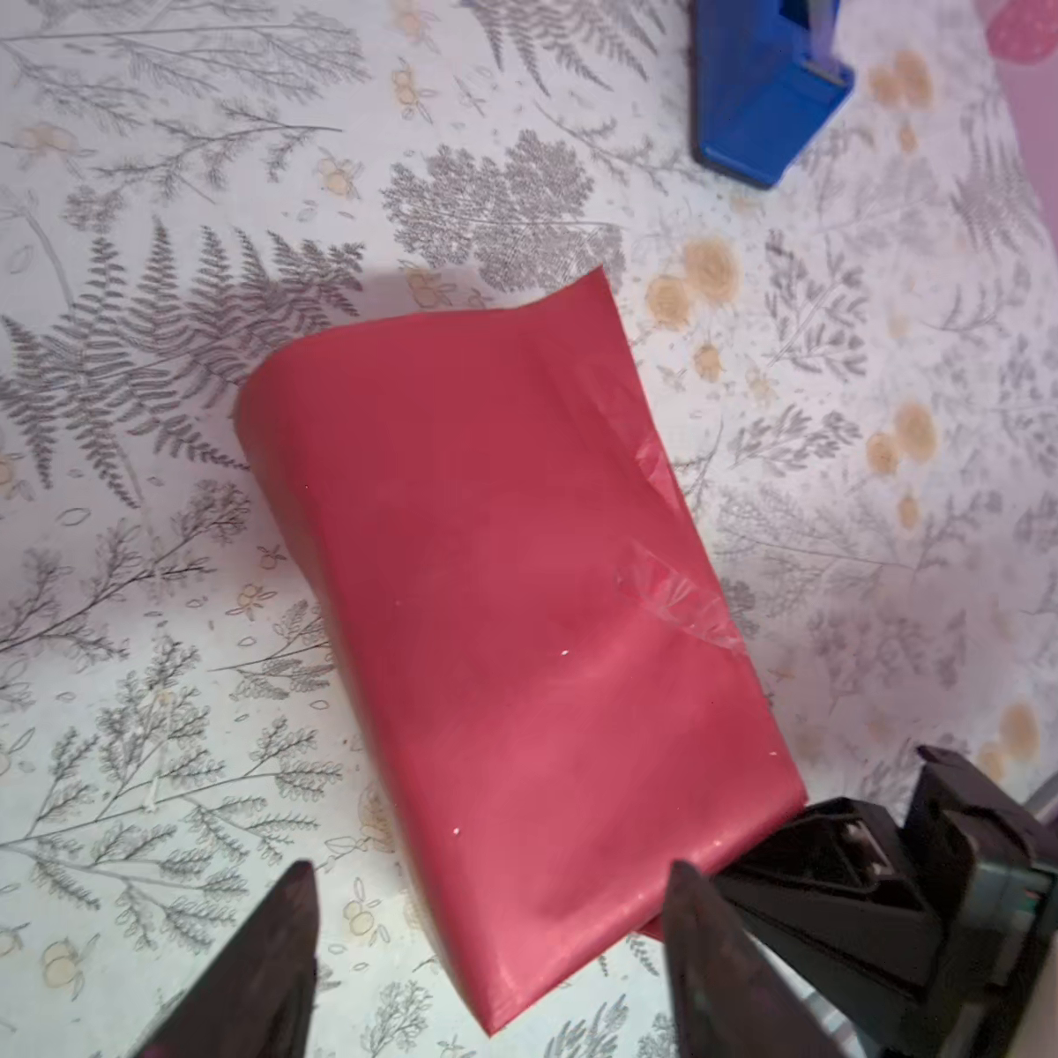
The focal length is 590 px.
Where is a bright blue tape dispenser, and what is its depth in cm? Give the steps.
Pixel: (774, 82)
Endpoints: (693, 93), (848, 93)
Size in pixels = 848 − 693 = 155 px
True size ≈ 8.2 cm
Depth = focal length × true size / size in pixels = 590 × 8.2 / 155 = 31.2 cm
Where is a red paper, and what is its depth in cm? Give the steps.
Pixel: (450, 443)
Endpoints: (354, 702), (708, 562)
Size in pixels = √((708 − 354)² + (702 − 562)²) = 381 px
True size ≈ 13.0 cm
Depth = focal length × true size / size in pixels = 590 × 13.0 / 381 = 20.1 cm
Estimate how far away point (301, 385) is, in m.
0.176
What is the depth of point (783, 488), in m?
0.349
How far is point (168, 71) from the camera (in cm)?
24.9
